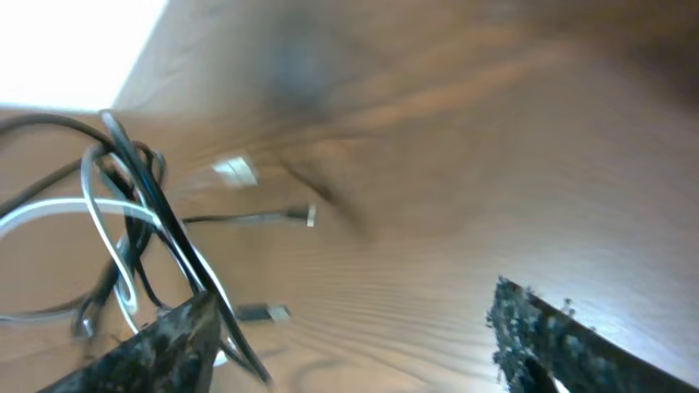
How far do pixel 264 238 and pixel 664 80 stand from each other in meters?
0.349

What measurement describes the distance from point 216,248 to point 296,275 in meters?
0.190

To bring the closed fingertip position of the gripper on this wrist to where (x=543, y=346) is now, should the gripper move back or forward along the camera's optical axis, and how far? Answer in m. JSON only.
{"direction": "back", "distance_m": 0.027}

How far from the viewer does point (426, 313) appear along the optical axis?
0.802 ft

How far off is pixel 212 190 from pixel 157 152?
251mm

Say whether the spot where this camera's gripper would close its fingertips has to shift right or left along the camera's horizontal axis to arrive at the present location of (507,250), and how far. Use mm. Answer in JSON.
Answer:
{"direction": "right", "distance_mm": 92}

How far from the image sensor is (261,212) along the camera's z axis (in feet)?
1.302

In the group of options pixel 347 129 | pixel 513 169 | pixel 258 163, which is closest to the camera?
pixel 513 169

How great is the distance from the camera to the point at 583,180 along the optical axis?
172 millimetres

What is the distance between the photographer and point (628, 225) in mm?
160

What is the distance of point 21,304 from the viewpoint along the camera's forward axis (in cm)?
82.1

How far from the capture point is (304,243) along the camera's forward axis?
1.127 ft

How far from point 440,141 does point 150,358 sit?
0.201 meters

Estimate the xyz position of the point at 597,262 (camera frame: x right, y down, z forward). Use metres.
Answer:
(0.121, 0.033, 0.169)

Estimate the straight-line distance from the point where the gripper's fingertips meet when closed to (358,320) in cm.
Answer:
21.2

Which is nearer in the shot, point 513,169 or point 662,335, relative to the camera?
point 662,335

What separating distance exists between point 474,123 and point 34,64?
0.897 meters

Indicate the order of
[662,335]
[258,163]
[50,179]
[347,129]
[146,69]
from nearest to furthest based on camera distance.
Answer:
[662,335]
[347,129]
[258,163]
[146,69]
[50,179]

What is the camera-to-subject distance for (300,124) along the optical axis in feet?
1.093

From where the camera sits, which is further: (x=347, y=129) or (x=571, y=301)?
(x=347, y=129)

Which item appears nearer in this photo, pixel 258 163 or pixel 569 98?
pixel 569 98

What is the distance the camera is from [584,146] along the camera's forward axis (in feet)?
0.559

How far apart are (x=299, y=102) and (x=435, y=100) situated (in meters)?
0.147

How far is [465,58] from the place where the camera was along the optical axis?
21.1 cm

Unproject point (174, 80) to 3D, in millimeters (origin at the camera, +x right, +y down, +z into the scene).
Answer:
(-279, -186, 571)

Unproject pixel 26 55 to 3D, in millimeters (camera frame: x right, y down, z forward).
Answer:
(-614, -269, 676)

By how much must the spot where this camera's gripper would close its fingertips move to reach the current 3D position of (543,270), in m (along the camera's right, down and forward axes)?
(0.105, 0.005, 0.093)
